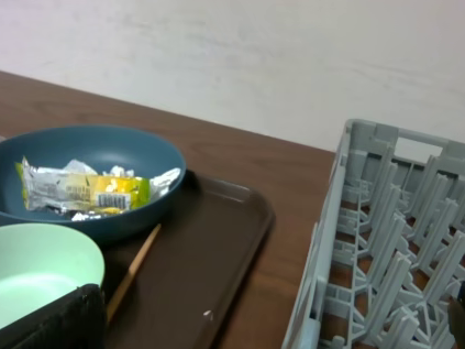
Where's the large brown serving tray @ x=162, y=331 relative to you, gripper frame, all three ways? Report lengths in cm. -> left by 8.5, then down by 14.6, then forward by 12.8
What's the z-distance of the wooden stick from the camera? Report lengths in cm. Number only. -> 30.7
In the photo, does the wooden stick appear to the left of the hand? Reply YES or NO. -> YES.
